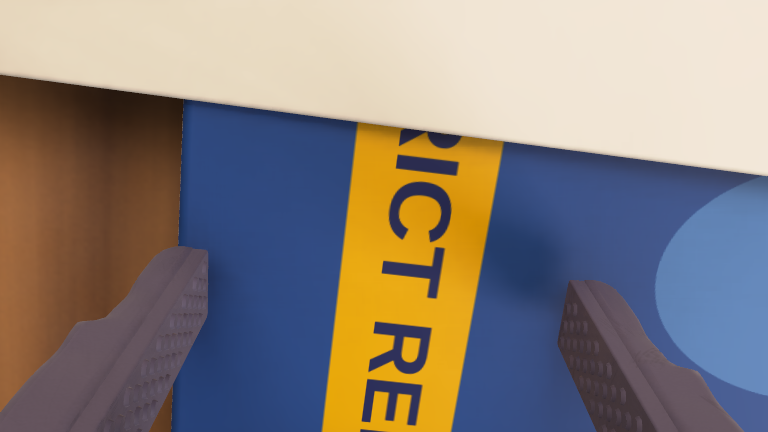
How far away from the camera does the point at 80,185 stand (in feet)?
0.67

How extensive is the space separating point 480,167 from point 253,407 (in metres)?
0.08

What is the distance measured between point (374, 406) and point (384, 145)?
0.07 metres

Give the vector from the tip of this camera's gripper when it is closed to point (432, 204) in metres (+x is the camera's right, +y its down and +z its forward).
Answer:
(0.011, -0.021, 0.002)

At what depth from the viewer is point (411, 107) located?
0.514 feet

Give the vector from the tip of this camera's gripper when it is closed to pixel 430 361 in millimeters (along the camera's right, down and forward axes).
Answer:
(11, 18, 15)

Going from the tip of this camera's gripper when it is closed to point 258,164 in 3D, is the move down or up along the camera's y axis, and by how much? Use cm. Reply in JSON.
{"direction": "up", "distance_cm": 3.0}

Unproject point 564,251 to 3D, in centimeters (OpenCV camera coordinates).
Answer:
(4.3, 0.8, 17.3)

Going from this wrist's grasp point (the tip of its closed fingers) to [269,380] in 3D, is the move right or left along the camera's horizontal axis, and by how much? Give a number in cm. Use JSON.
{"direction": "left", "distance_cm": 2.9}

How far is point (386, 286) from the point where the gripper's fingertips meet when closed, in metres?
0.009

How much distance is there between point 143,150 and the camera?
0.655 ft

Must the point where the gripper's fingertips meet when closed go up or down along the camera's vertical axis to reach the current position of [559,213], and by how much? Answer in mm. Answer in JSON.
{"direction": "up", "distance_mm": 19}

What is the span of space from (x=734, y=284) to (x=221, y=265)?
0.12m

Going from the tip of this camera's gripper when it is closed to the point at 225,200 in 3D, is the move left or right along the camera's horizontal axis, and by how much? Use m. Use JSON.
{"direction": "left", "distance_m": 0.037}

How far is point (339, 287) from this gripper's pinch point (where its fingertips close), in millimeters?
14

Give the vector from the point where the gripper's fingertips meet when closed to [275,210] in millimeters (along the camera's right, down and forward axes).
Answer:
(-26, -20, 2)

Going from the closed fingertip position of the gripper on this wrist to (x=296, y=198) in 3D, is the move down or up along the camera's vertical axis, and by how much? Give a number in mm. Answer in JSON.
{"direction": "up", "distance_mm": 23}

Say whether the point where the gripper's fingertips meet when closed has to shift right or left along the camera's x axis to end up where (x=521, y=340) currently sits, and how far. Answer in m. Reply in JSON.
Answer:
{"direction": "right", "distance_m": 0.033}

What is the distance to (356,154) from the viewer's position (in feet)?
0.54

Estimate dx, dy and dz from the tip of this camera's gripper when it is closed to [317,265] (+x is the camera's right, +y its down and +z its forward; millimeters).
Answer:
(-16, -7, 7)
